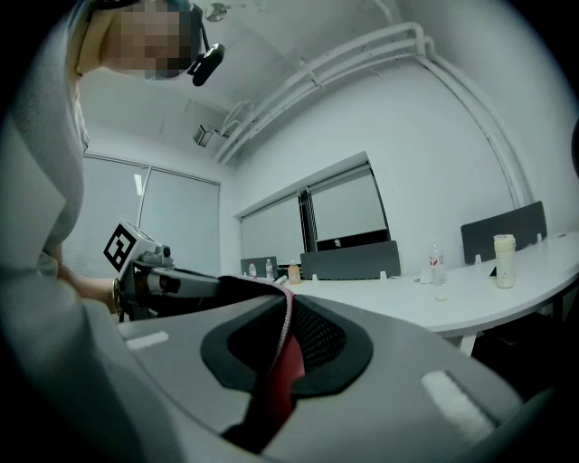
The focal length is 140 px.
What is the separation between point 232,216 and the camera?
2167 millimetres

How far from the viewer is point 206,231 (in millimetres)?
1822

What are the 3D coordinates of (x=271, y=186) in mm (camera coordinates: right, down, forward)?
(-259, -518, 1626)

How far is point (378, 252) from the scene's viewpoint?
0.803 metres

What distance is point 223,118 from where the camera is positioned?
7.017 feet

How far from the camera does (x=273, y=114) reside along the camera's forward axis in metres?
1.395

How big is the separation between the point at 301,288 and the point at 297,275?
0.561 feet

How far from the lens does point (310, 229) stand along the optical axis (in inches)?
57.34

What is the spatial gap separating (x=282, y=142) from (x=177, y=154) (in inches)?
65.34

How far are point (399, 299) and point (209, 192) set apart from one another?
8.164 feet

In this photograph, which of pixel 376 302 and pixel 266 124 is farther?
pixel 266 124

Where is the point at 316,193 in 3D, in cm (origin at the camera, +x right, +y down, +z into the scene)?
(25.3, -37.7, 144.0)

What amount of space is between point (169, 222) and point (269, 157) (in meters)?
1.613

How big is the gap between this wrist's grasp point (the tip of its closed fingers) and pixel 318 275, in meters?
1.056

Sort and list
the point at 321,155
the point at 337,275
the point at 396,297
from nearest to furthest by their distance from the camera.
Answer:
1. the point at 396,297
2. the point at 337,275
3. the point at 321,155

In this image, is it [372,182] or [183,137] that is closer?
[372,182]

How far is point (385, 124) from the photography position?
833mm

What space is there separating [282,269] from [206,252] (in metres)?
1.149

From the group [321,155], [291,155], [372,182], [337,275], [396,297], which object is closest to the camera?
[396,297]

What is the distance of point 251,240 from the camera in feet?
6.652

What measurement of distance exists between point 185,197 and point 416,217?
8.453ft

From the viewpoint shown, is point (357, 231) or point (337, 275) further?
point (357, 231)

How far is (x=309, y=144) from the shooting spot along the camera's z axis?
1.314 metres

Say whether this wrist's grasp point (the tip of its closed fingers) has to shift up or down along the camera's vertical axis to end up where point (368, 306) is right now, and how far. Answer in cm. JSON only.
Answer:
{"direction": "down", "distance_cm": 26.9}

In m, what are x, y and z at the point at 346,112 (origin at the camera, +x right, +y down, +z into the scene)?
(0.529, -1.158, 1.063)

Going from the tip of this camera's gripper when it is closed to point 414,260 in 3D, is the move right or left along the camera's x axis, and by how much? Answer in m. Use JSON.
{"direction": "right", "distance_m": 0.798}

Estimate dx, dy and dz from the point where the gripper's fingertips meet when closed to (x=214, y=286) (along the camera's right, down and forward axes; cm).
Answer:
(-9.3, 2.1, 4.7)
